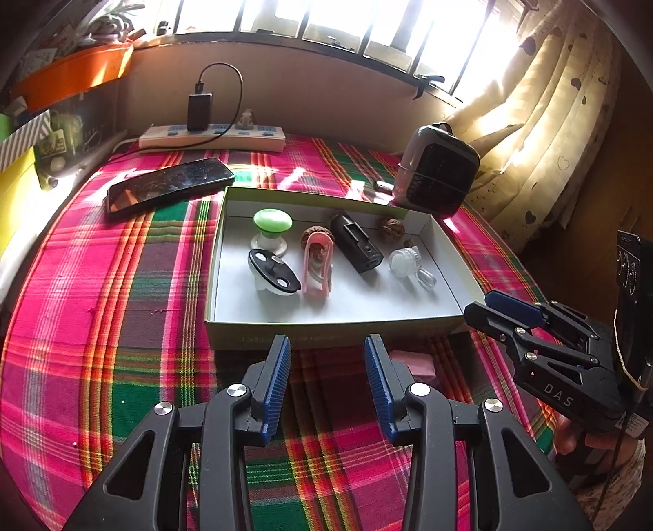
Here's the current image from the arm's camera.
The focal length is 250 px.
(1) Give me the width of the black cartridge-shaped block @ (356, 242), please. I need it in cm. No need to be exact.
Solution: approx. 3 centimeters
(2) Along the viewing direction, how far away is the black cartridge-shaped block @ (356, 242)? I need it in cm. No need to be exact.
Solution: approx. 23 centimeters
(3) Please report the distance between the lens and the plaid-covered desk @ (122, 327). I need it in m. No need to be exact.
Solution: approx. 0.14 meters
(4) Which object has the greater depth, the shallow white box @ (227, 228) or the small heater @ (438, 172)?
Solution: the small heater
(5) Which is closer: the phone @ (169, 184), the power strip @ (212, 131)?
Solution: the phone
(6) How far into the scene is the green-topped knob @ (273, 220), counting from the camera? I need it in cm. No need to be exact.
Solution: approx. 20 centimeters
